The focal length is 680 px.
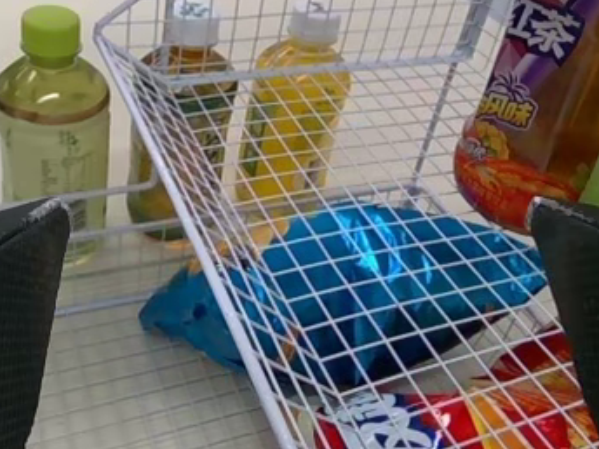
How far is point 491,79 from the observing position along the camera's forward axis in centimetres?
24.6

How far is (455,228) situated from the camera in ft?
1.089

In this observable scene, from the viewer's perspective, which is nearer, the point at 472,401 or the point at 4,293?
the point at 4,293

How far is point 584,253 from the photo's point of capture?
9.2cm

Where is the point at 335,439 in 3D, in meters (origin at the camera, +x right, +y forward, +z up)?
(0.013, 0.274, -0.082)

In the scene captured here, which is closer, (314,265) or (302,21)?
(314,265)

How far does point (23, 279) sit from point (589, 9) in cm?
19.3

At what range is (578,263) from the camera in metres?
0.094

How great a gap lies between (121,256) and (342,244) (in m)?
0.165

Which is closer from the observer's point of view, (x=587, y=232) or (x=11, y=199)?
(x=587, y=232)

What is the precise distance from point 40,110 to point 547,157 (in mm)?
239

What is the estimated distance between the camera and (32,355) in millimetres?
83

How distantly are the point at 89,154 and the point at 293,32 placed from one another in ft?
0.444

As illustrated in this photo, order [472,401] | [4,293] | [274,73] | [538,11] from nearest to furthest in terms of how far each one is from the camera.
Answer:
[4,293] → [538,11] → [472,401] → [274,73]

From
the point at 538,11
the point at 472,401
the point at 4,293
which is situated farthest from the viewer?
the point at 472,401

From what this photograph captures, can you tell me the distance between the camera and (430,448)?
0.843ft

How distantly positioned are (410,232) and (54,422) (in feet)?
0.623

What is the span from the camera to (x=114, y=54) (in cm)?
27.0

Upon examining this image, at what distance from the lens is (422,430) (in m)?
0.263

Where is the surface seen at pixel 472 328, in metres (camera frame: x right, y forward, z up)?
(0.078, 0.320, -0.046)

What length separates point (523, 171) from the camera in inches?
9.97

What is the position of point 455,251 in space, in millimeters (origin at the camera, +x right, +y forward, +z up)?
(71, 320, -12)

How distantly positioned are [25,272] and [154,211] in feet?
1.077
